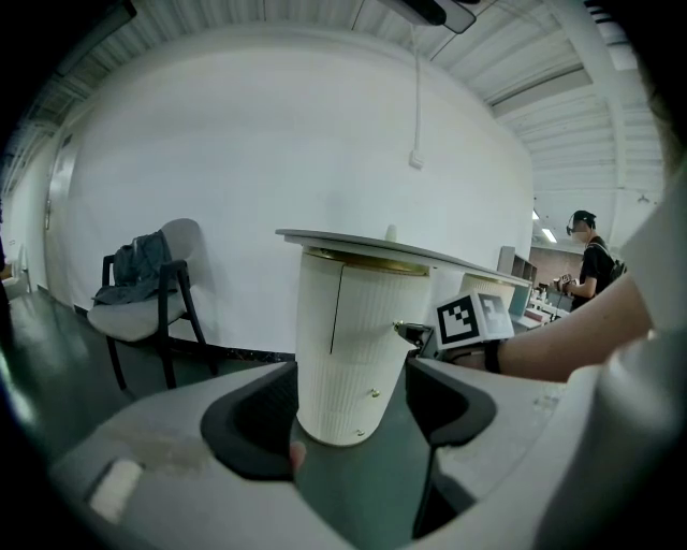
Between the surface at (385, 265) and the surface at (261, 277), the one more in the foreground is the surface at (385, 265).
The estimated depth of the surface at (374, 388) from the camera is 38.2 cm.
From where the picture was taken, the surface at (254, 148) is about 58.4 cm away.
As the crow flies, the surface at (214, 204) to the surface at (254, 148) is 33.2 cm.
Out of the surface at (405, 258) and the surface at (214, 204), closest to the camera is the surface at (405, 258).
